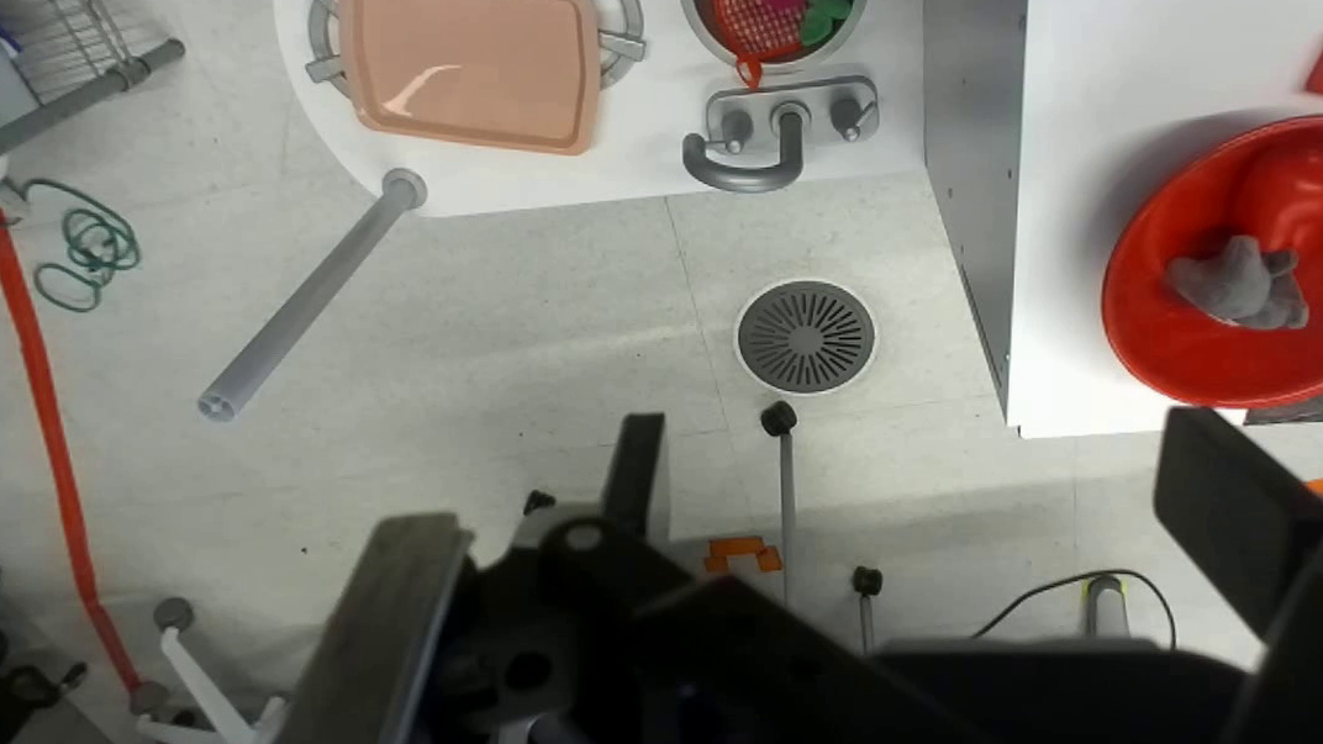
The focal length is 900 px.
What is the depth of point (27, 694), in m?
2.111
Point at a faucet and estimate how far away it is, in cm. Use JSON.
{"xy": [763, 179], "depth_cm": 73.2}
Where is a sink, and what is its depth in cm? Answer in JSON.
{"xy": [868, 19], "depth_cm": 80.1}
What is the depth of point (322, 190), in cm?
143.5
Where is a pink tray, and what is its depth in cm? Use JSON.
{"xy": [472, 53], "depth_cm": 80.3}
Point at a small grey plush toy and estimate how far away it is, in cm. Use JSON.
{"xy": [1243, 284], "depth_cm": 45.4}
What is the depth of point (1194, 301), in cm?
47.9
